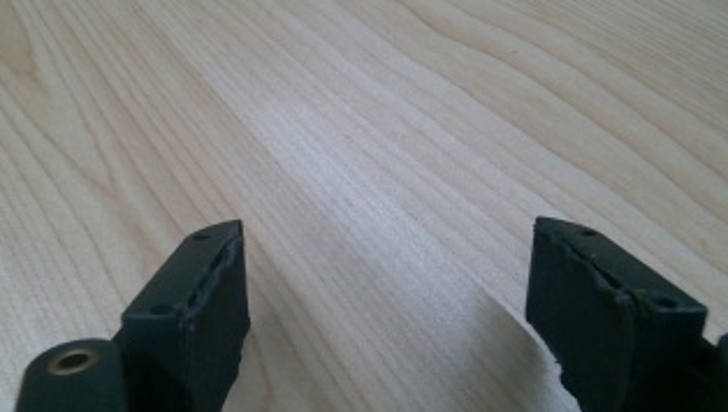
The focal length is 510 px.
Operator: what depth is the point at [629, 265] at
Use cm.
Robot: 7.5 cm
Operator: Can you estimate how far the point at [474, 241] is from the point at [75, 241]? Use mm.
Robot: 94 mm
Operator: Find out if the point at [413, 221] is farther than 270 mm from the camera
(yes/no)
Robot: no
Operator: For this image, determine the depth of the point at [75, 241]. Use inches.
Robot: 4.5 in
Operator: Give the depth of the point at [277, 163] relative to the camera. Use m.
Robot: 0.130 m
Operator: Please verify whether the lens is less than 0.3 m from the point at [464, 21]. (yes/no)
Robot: yes
